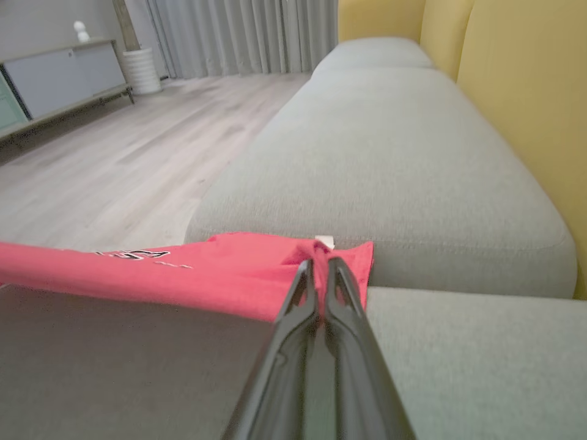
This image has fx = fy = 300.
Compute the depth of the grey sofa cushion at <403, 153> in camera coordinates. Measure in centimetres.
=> 49.6
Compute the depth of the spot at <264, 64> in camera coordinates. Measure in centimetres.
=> 330.3
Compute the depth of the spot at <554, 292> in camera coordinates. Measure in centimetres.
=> 34.0
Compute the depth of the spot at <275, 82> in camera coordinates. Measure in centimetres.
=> 289.5
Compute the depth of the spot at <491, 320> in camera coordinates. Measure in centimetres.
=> 22.7
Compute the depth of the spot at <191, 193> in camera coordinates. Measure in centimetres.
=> 125.8
